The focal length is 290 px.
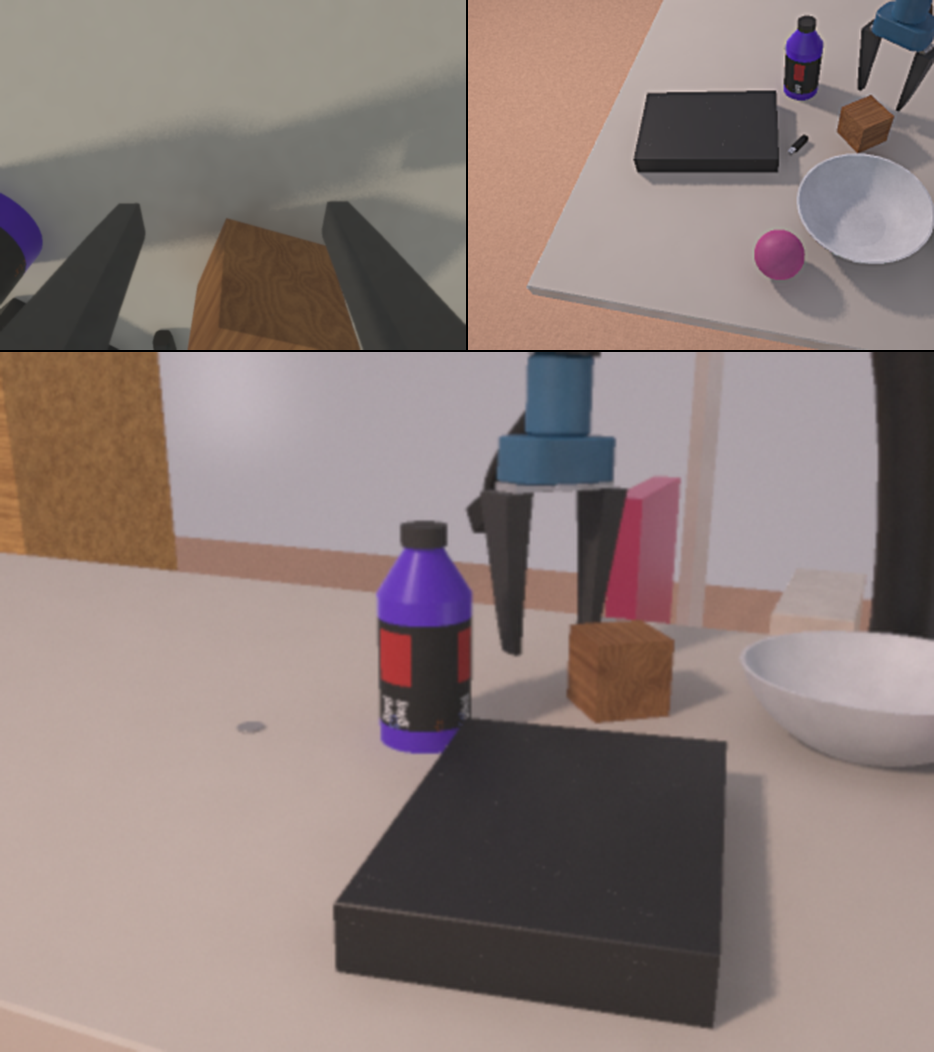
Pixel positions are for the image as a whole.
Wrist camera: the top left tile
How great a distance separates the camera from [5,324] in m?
0.178

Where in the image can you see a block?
(269, 295)

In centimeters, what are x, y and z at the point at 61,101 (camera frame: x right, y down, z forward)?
(-6.9, -3.0, 11.8)

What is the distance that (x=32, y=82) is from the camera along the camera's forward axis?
11.4 centimetres

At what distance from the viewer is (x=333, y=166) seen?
13.1 cm

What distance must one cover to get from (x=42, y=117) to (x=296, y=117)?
10.5 centimetres

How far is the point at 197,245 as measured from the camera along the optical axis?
0.160 m

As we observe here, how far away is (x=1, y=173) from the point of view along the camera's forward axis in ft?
0.453

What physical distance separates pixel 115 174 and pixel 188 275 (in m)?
0.076

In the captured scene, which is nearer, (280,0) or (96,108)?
(280,0)

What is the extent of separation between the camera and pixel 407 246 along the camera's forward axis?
0.156 meters

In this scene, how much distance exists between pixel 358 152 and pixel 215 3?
8.1 cm

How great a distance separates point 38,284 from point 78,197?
82 millimetres

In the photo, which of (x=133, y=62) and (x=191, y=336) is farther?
(x=191, y=336)

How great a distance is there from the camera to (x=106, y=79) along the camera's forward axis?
0.113 meters

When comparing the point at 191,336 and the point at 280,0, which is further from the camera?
the point at 191,336

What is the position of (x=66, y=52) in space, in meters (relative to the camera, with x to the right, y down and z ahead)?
(-0.062, -0.045, 0.108)

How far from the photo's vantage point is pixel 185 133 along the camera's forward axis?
0.124 m
